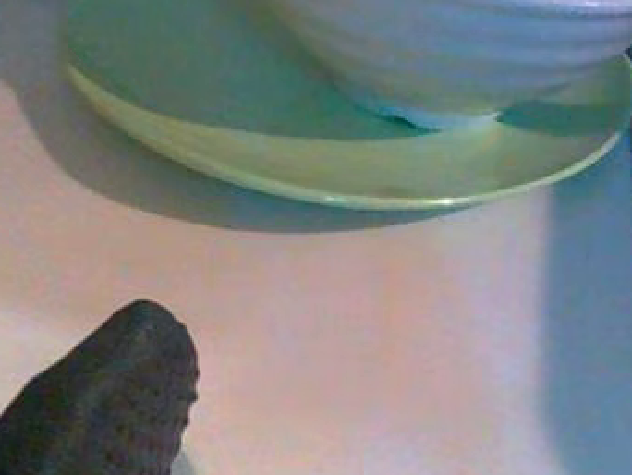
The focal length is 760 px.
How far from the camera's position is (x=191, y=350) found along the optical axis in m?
0.099

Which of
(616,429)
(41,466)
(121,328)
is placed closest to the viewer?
(41,466)

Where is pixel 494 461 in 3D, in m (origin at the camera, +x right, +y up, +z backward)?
(0.039, -0.050, -0.161)

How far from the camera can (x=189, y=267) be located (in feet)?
0.655

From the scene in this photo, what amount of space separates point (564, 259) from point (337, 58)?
0.094 m

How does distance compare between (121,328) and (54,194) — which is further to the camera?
(54,194)

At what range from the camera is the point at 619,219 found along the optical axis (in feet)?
0.811

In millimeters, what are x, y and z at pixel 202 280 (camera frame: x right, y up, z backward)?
(-29, -11, -196)

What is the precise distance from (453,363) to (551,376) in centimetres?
2.5

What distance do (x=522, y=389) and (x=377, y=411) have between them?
38 mm

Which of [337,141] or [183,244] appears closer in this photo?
[183,244]

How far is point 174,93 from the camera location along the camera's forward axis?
25.8cm

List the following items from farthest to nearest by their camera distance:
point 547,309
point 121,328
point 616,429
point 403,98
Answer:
point 403,98, point 547,309, point 616,429, point 121,328

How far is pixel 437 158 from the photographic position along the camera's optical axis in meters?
0.250

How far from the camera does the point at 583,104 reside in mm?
286

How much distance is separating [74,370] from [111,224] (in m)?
0.136

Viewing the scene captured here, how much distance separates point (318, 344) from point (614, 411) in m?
0.074

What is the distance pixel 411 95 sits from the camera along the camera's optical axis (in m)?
0.244

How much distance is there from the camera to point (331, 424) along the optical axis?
164mm

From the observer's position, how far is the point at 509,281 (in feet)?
0.693

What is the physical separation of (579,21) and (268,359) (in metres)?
0.127

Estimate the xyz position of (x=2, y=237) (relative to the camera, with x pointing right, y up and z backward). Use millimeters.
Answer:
(-82, 0, -203)

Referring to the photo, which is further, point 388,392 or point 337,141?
point 337,141
